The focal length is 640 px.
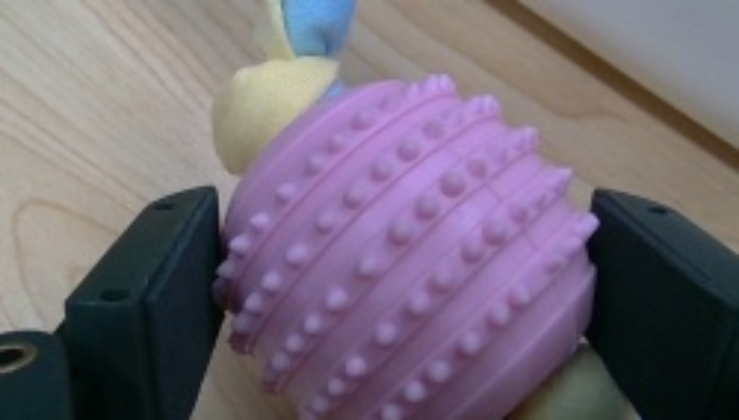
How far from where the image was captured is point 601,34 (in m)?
0.17

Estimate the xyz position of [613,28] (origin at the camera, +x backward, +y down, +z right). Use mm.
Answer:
(-163, -46, 61)

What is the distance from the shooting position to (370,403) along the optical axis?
0.264 ft

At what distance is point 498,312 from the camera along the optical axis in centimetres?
7.6

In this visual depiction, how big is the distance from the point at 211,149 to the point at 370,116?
3.09 inches

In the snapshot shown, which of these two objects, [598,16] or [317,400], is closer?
[317,400]

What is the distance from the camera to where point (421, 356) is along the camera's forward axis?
77mm

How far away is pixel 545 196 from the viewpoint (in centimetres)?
8.3

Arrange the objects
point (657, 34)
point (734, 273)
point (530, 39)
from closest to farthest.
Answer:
point (734, 273), point (657, 34), point (530, 39)

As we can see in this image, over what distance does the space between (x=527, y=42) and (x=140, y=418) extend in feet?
0.50

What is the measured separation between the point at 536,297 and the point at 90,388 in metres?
0.05

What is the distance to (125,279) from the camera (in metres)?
0.07

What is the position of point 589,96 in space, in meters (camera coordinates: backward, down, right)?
(-0.176, -0.031, 0.060)

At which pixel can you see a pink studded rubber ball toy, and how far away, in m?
[412,264], 0.077 m

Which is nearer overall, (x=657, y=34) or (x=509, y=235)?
(x=509, y=235)

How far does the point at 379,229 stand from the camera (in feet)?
0.26

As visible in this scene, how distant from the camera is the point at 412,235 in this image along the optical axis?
0.08m

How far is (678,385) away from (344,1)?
0.07 meters
